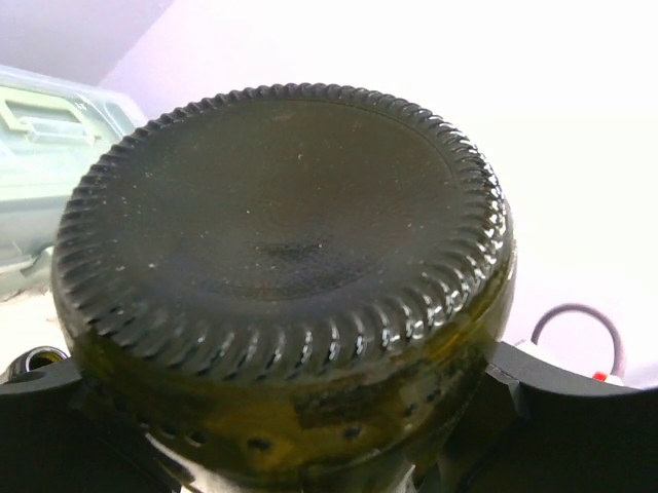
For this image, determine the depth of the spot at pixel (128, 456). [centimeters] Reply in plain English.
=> Roughly 8.2cm from the viewpoint.
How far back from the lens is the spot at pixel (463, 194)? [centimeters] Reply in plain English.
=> Estimated at 7.1cm.
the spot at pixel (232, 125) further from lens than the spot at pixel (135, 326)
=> Yep
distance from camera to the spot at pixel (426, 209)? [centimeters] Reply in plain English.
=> Roughly 7.0cm.
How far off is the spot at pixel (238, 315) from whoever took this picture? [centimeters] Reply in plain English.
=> Close to 5.7cm.
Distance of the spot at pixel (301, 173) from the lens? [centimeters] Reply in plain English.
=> Roughly 7.8cm.
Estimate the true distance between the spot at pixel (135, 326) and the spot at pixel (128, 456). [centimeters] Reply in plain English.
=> Around 4.3cm, point to point.
